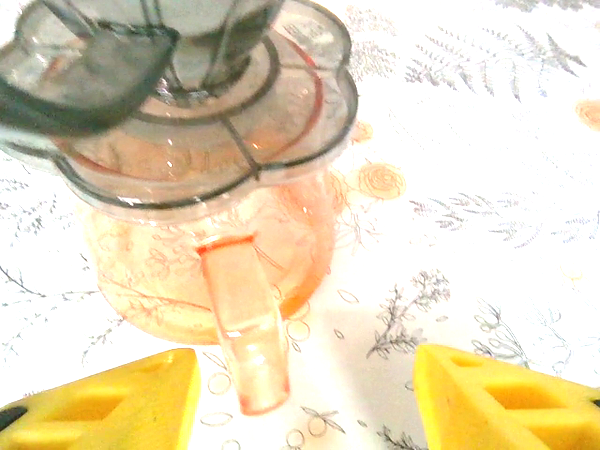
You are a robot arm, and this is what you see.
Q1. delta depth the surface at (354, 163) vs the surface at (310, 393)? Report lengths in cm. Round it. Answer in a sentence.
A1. The range offset of the surface at (354, 163) beyond the surface at (310, 393) is 7 cm.

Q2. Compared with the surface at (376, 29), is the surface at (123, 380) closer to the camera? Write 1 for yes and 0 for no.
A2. 1

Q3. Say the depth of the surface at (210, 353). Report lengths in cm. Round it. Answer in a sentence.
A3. In camera coordinates, the surface at (210, 353) has a depth of 15 cm.

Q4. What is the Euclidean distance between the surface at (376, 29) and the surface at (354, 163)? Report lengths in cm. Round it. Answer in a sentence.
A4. As the crow flies, the surface at (376, 29) to the surface at (354, 163) is 15 cm.

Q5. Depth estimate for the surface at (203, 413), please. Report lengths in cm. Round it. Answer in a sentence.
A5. From the viewpoint of this photo, the surface at (203, 413) is 13 cm away.

